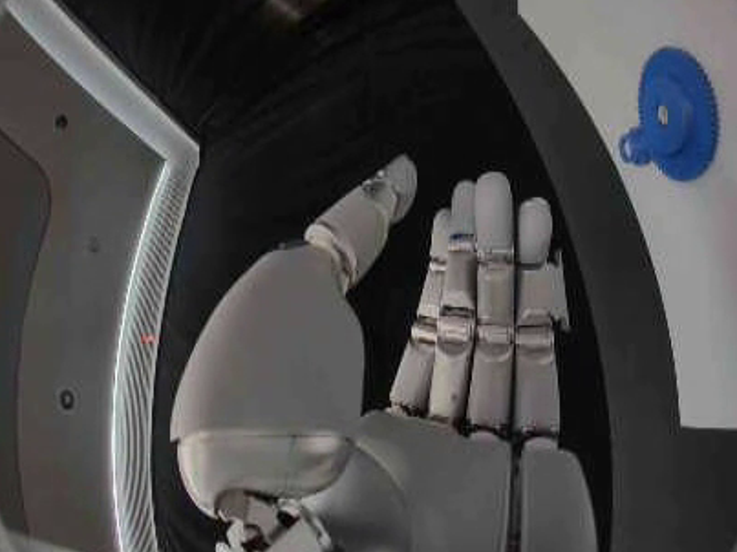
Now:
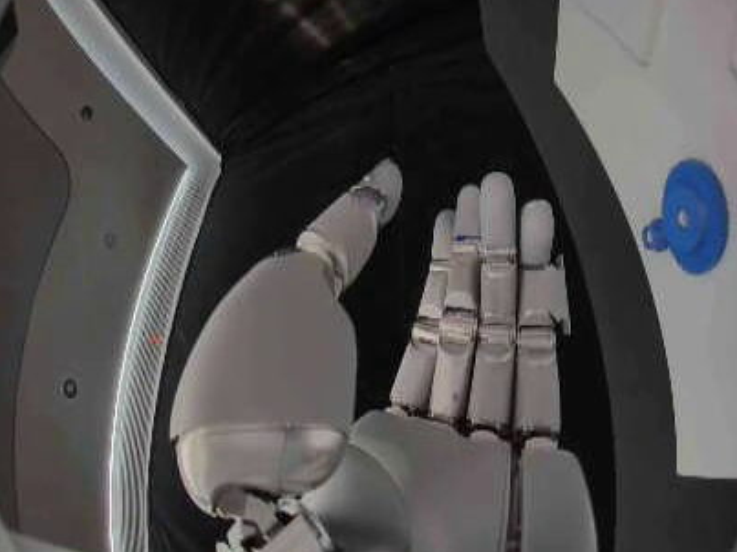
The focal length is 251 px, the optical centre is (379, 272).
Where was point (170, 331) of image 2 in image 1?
[161, 329]
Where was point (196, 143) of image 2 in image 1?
[173, 136]
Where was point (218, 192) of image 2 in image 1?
[198, 183]
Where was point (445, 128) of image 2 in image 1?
[422, 92]
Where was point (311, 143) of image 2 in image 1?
[288, 121]
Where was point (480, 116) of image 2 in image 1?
[457, 76]
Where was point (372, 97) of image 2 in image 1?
[347, 68]
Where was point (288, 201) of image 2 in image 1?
[267, 182]
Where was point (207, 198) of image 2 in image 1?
[188, 190]
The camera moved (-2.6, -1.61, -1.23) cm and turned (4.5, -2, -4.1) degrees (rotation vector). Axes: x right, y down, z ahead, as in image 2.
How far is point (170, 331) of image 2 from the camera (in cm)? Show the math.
In image 1: (161, 329)
Lens distortion: too large to triangulate
Estimated depth ≈ 123.3 cm
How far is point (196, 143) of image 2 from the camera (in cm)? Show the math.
In image 1: (173, 136)
Lens distortion: too large to triangulate
Estimated depth ≈ 131.4 cm
